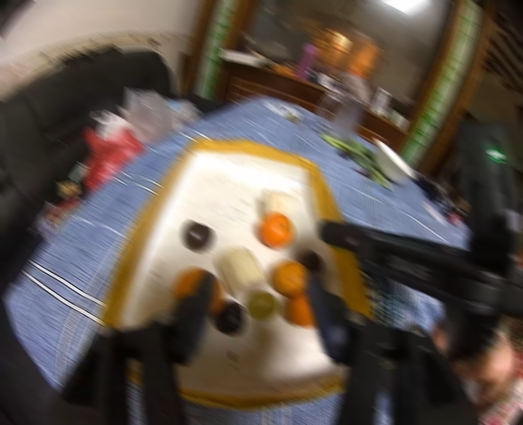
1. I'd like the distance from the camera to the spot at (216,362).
Maybe 12.6 cm.
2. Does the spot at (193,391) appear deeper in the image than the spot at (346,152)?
No.
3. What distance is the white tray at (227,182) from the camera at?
I'd estimate 28.4 cm.
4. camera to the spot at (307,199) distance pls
Roughly 31.0 cm from the viewpoint.
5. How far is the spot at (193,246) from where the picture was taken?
Its depth is about 18.5 cm.
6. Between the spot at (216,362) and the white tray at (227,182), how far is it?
Estimated: 22.0 cm.
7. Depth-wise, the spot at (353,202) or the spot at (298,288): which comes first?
The spot at (298,288), I think.
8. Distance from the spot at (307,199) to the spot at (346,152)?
Best guess: 26.8 cm.
